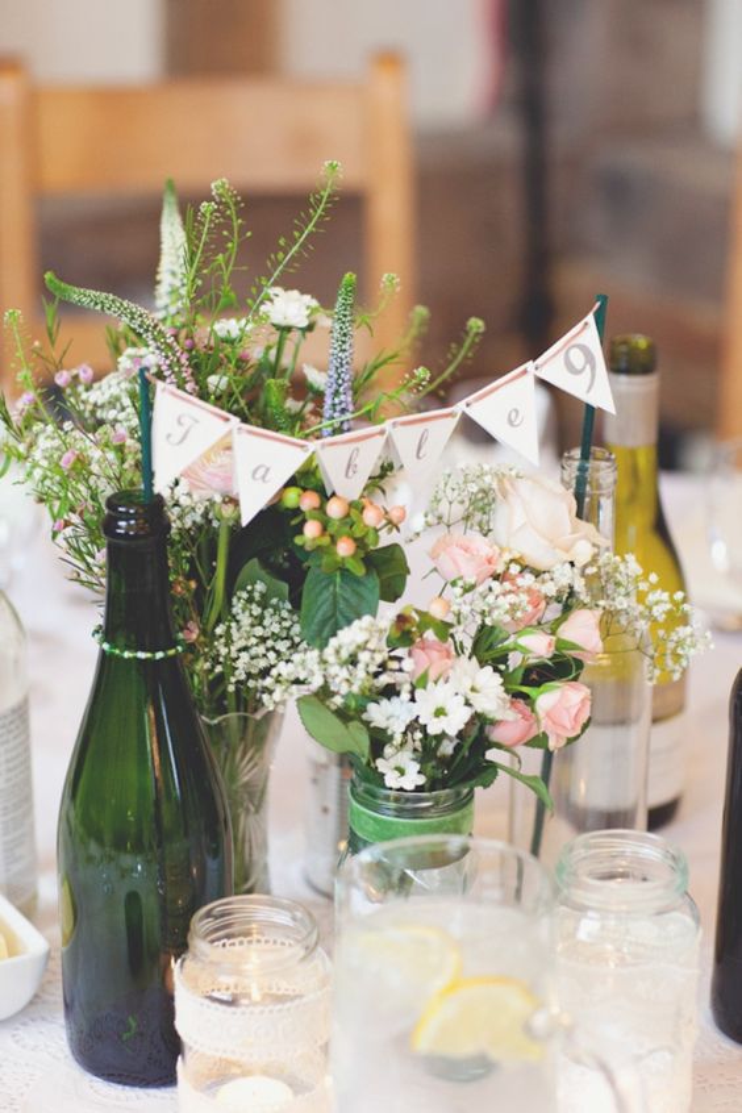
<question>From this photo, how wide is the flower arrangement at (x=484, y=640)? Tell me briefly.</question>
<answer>roughly 168 mm</answer>
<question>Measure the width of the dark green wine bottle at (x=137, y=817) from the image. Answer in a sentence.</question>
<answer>I'd estimate 85 mm.</answer>
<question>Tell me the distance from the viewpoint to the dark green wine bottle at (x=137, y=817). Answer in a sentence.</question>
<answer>I'd say 1195 mm.</answer>
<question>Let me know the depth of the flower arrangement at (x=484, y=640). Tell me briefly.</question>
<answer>1170 mm, roughly.</answer>
